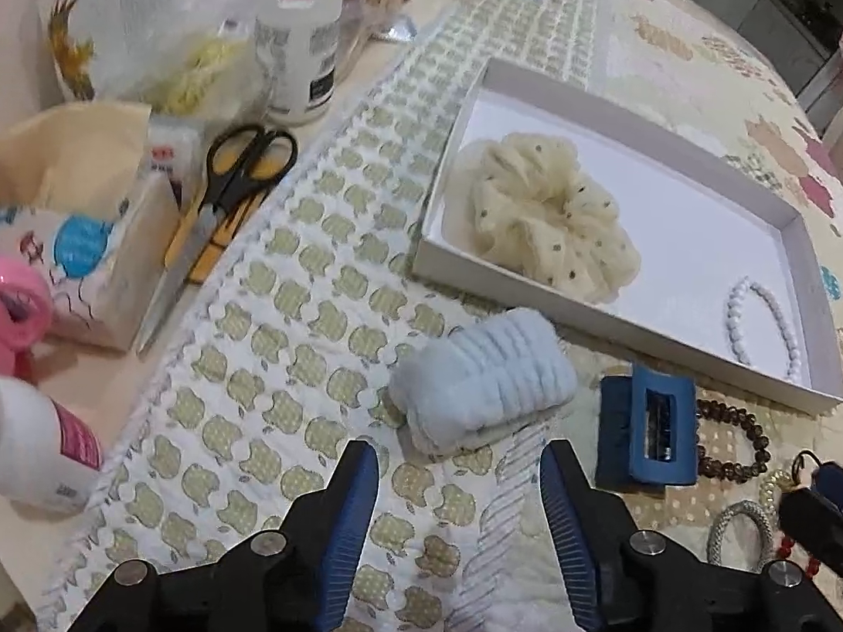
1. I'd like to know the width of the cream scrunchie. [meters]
about 0.103 m
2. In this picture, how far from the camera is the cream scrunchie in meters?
about 0.257 m
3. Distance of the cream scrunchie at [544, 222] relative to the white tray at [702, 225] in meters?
about 0.185 m
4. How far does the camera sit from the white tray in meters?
about 0.353 m
